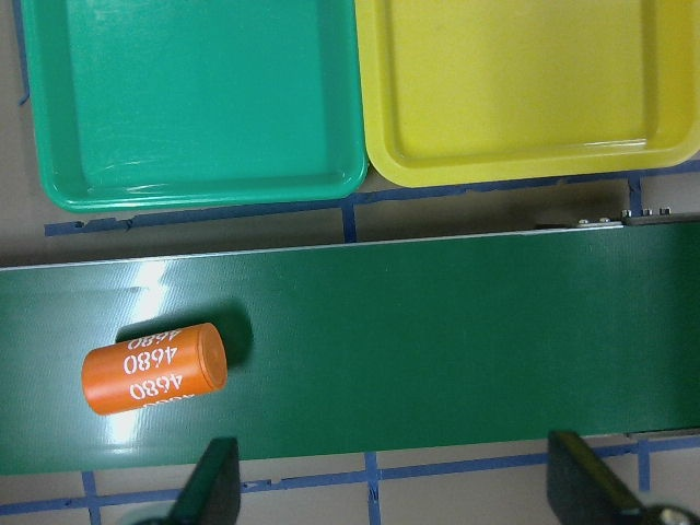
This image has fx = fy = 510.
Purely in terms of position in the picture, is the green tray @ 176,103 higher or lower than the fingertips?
The green tray @ 176,103 is higher in the picture.

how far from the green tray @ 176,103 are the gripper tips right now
Around 0.343 meters to the green tray @ 176,103.

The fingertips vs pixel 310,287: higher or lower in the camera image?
In the camera image, the fingertips appear lower than pixel 310,287.

